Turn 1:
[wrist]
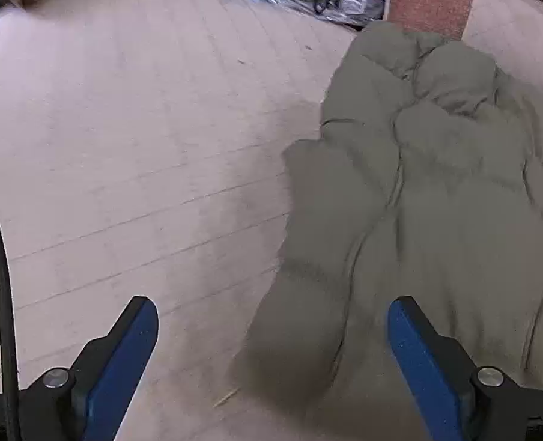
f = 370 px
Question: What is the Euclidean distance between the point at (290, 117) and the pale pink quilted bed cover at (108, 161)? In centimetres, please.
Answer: 16.8

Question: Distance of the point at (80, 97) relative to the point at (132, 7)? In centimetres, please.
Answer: 19.3

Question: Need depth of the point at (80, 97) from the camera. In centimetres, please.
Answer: 29.1

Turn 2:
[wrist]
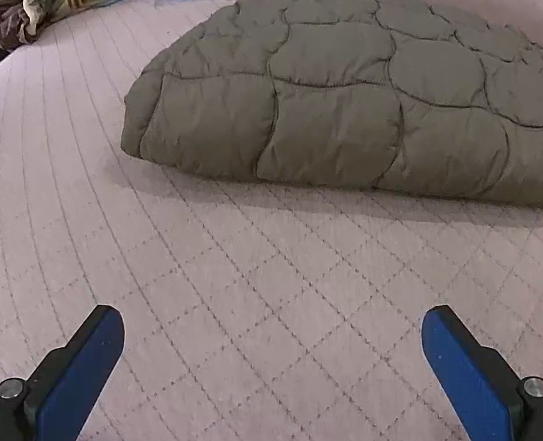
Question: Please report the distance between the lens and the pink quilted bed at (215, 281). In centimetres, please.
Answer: 25.3

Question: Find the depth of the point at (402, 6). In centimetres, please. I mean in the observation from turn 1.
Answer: 44.2

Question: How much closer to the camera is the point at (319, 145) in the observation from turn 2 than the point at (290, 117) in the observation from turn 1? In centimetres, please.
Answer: 6.6

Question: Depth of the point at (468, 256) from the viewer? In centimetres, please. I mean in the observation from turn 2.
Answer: 26.4

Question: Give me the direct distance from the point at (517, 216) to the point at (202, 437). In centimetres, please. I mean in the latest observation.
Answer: 32.2

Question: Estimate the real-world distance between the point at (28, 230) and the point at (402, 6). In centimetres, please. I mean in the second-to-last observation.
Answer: 52.6

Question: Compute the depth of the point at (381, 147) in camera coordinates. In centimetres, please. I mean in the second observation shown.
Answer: 26.4

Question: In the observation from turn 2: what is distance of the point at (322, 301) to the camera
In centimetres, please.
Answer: 24.1

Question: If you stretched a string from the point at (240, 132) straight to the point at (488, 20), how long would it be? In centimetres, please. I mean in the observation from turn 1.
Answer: 39.0

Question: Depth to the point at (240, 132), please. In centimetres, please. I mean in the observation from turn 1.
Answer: 30.4

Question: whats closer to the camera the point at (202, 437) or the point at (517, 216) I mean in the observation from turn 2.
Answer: point at (202, 437)

